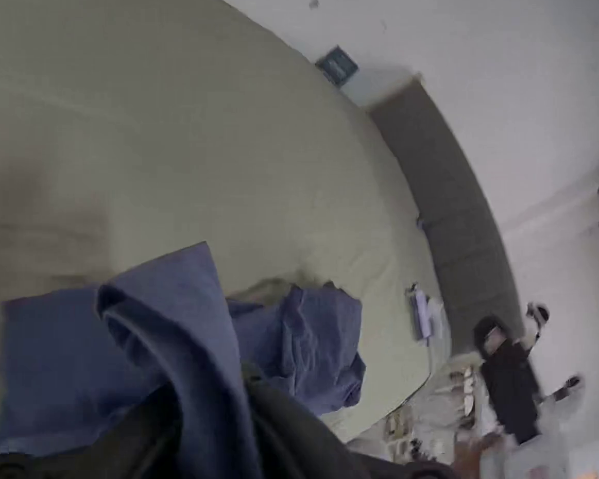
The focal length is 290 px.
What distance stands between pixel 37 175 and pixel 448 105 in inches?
74.54

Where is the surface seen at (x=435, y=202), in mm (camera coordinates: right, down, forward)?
(528, -137, 1062)

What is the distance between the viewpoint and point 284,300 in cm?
34.9

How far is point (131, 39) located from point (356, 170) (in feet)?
2.050

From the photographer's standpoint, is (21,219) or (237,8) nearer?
(21,219)

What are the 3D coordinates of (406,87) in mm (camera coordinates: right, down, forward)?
(534, -687, 1214)

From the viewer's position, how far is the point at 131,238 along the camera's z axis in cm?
23.2

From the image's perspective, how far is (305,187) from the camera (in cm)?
52.7

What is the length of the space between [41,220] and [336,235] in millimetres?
469

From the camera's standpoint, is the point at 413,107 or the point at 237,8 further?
the point at 413,107

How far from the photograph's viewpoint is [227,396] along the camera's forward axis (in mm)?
79

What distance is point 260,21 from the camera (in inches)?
33.88

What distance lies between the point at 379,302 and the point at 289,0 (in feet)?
3.260

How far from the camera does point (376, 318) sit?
0.586 m

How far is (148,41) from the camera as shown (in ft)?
1.146

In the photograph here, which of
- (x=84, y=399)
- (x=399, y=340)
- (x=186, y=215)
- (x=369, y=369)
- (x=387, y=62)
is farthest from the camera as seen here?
(x=387, y=62)

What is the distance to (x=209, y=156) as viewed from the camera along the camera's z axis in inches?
14.08

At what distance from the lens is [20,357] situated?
11.1cm

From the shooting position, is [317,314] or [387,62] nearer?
[317,314]

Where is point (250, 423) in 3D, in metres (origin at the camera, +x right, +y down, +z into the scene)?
(-0.012, 0.055, 0.075)

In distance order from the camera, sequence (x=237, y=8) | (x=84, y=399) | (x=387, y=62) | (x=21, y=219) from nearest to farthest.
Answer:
(x=84, y=399) → (x=21, y=219) → (x=237, y=8) → (x=387, y=62)

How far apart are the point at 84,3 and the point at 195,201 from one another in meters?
0.397

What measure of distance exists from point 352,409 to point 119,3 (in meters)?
0.805
